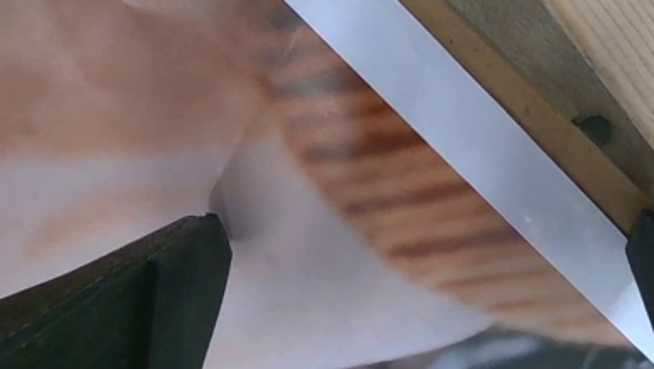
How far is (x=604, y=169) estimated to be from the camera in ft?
0.453

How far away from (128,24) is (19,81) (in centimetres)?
2.6

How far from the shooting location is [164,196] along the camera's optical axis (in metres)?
0.160

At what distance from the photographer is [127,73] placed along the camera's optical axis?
14.6 cm

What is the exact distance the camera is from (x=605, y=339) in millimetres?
159

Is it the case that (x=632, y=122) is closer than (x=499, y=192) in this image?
Yes

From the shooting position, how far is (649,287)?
0.143 metres

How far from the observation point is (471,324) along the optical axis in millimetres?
163

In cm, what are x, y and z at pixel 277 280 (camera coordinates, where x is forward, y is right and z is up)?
(16.6, -1.0, -2.1)

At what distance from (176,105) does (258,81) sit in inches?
0.69

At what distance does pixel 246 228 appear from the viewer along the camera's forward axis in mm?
160

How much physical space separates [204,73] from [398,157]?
0.132 ft

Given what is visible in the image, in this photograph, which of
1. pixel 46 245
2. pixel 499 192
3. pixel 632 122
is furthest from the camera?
pixel 46 245

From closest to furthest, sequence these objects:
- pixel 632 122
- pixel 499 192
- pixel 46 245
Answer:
pixel 632 122 < pixel 499 192 < pixel 46 245

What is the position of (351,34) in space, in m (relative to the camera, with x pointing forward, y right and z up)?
(0.133, 0.005, 0.027)

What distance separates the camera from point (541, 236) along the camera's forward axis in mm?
147

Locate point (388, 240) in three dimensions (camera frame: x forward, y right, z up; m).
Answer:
(0.155, 0.013, -0.012)

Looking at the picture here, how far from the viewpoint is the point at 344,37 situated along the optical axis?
0.437 feet

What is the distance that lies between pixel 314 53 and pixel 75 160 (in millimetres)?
56

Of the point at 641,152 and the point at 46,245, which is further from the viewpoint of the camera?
the point at 46,245

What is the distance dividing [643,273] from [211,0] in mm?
102

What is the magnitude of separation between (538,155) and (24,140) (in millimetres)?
103

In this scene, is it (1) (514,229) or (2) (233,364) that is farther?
(2) (233,364)
